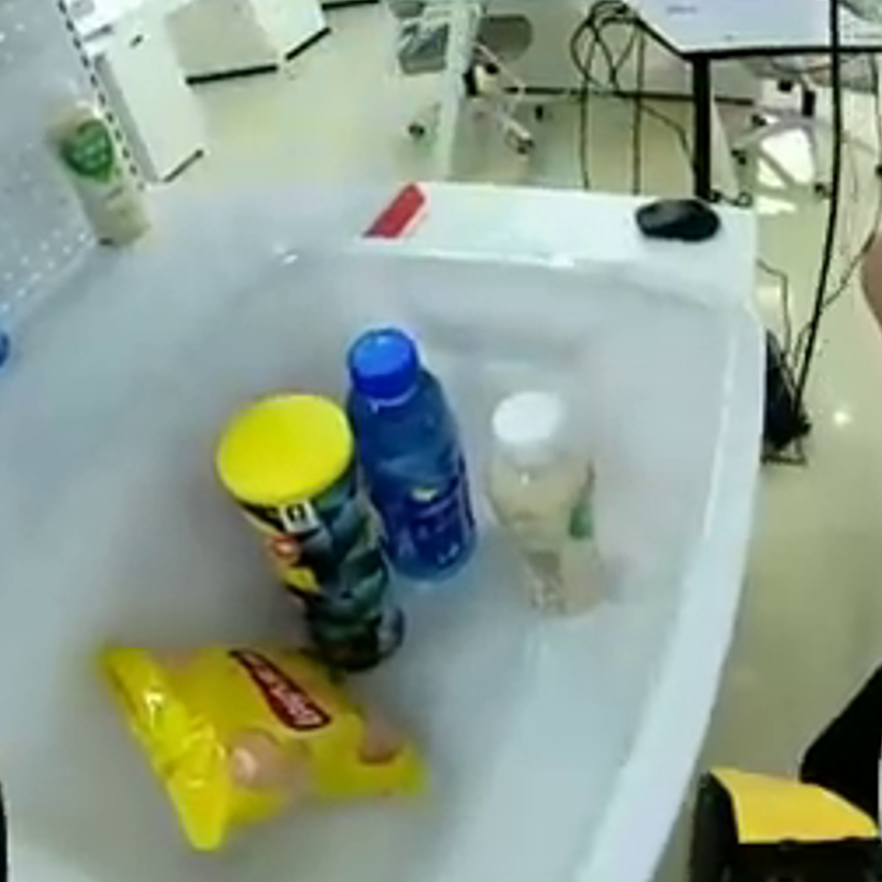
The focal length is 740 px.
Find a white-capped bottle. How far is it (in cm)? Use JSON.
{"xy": [540, 474], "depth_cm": 39.2}
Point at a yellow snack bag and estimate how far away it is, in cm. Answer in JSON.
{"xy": [243, 729], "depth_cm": 34.2}
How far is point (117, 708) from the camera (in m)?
0.379
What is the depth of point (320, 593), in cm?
42.2
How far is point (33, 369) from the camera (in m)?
0.594
